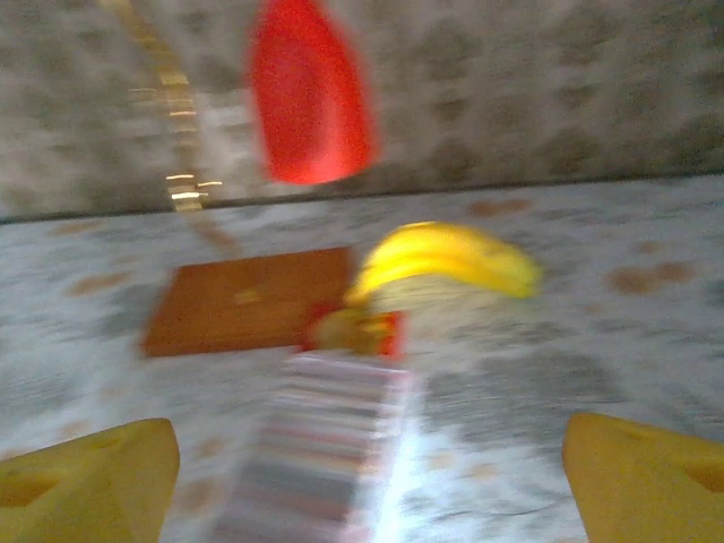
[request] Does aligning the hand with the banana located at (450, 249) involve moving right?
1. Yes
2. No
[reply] 1.
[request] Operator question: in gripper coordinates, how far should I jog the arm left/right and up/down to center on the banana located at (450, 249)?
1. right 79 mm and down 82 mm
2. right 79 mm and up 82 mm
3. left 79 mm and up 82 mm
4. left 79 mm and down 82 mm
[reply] 1.
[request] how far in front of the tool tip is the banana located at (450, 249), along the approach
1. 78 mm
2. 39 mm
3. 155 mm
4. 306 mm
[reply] 4.
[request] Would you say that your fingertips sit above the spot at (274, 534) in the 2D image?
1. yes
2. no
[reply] 1.
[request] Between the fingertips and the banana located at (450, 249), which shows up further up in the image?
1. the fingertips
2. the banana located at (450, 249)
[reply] 2.
